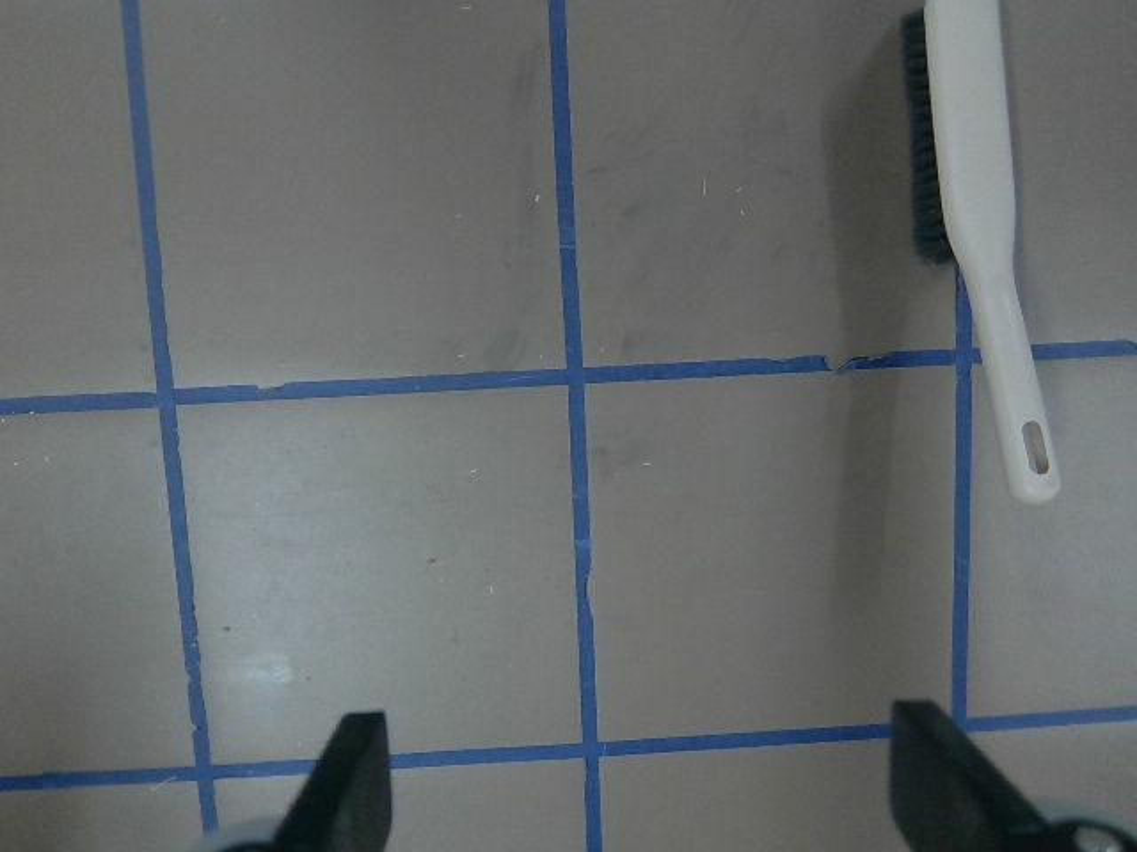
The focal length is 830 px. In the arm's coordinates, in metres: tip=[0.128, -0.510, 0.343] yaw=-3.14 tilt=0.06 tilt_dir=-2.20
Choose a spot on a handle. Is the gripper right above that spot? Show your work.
Handle: pixel (1008, 364)
Spot straight below the gripper: (576, 493)
Error right in the picture ~ 0.225 m
Error up in the picture ~ 0.073 m
Picture right, in the arm's axes = (cos(yaw), sin(yaw)) = (cos(-3.14), sin(-3.14)) = (-1.000, -0.002)
Picture up, in the arm's axes = (-sin(yaw), cos(yaw)) = (0.002, -1.000)
Move = error right * picture right + error up * picture up = 0.225 * (-1.000, -0.002) + 0.073 * (0.002, -1.000) = (-0.225, -0.073) m
Goal = tip + move = (0.128, -0.510) + (-0.225, -0.073) = (-0.097, -0.583) m
Length of the move = sqrt((-0.225)**2 + (-0.073)**2) = 0.237 m
Lined up (within 0.02 m)? 0.237 >= 0.02, so no
